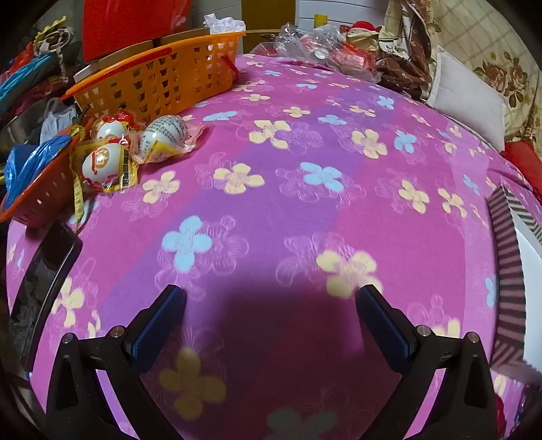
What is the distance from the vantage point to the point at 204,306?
0.350ft

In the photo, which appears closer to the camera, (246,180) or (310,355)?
(310,355)

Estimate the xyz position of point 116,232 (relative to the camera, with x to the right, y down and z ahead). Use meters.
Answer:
(-0.125, 0.004, 0.134)

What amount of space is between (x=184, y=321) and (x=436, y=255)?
7.16 inches

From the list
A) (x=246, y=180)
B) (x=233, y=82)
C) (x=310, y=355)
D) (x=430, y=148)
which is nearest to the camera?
(x=310, y=355)

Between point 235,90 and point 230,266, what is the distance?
336mm

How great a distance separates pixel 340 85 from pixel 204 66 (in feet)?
0.97

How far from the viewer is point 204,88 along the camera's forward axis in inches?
10.92

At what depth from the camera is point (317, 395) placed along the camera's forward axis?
0.08 meters

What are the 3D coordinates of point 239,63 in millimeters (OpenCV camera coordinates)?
(-80, -414, 401)

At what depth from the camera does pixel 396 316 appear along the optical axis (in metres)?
0.07

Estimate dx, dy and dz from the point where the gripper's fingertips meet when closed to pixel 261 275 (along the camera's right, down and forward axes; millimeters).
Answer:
(-5, -7, -11)

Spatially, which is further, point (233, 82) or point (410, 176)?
point (233, 82)

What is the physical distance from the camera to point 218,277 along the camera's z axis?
117mm

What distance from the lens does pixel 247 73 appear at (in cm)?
36.7

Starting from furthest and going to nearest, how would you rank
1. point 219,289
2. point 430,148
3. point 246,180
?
point 430,148, point 246,180, point 219,289

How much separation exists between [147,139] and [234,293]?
15.9 centimetres

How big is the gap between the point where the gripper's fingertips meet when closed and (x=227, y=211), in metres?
0.06

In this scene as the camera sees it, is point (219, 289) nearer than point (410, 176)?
Yes

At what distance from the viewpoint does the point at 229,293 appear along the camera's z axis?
112 mm

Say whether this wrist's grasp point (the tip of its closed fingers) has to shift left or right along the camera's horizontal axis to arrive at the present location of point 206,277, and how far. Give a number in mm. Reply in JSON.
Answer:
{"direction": "left", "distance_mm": 38}

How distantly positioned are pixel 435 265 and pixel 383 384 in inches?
3.69

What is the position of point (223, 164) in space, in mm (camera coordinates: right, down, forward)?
(-43, -56, 178)

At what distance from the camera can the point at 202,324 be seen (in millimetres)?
101

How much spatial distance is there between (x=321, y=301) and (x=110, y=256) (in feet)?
0.49

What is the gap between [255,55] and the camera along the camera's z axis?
1.601 feet

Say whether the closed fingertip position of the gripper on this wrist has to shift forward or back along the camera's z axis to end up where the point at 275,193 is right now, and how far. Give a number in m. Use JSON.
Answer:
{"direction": "forward", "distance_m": 0.027}
